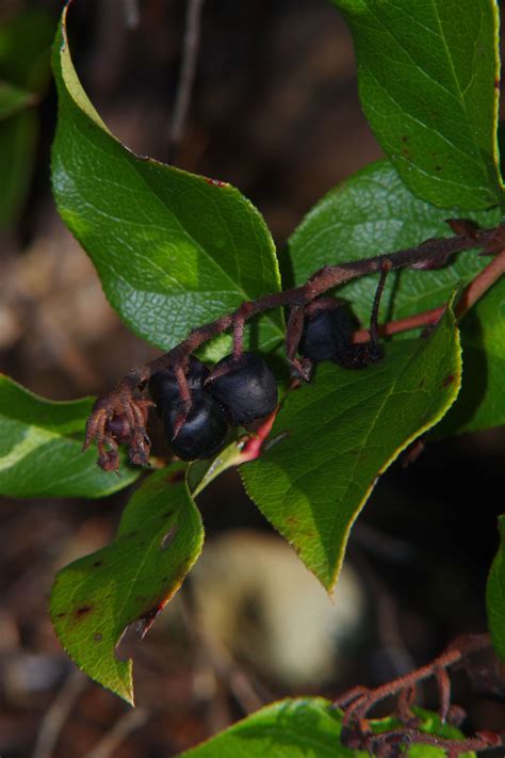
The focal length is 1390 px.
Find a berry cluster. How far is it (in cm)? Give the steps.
Pixel: (247, 384)
Edge pixels: (164, 426), (356, 326)
Apparent size = sqrt((356 - 164)^2 + (426 - 326)^2) = 216 px
Actual size ≈ 2.9 cm
Distance = focal length * actual size / apparent size = 1390 * 2.9 / 216 = 18.7 cm
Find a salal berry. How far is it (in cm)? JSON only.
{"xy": [244, 388], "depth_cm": 18.7}
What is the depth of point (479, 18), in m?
0.18
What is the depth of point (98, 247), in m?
0.21
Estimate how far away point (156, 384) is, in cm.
18.7
